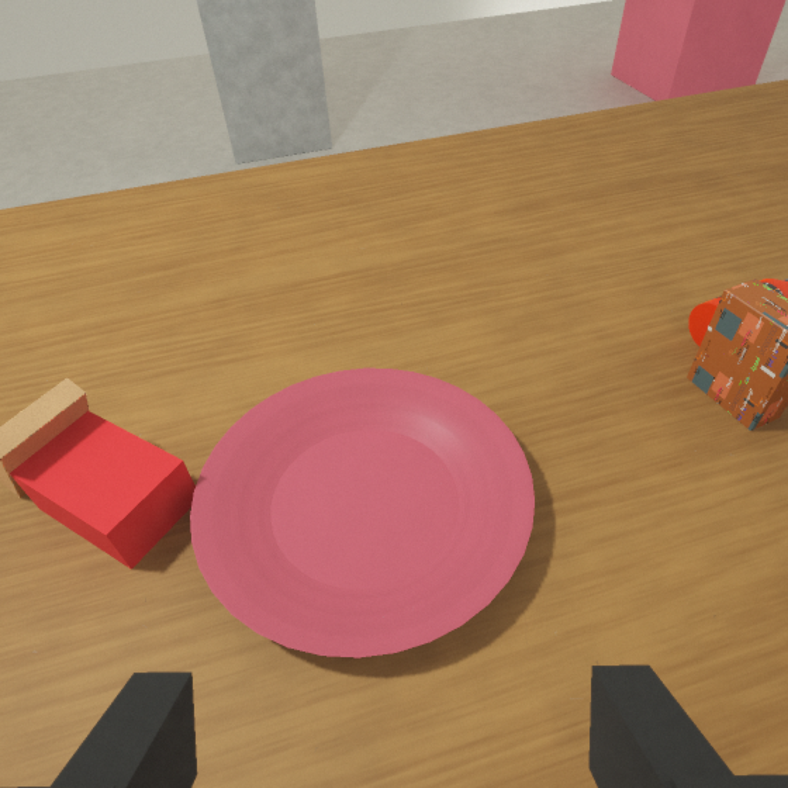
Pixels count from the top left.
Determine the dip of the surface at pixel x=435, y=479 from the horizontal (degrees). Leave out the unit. 0
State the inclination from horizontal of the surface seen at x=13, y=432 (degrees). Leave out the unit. 26
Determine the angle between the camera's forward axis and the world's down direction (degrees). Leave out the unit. 44
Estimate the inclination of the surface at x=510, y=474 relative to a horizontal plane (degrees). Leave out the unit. 26
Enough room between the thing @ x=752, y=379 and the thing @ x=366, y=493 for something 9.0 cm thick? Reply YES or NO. YES.
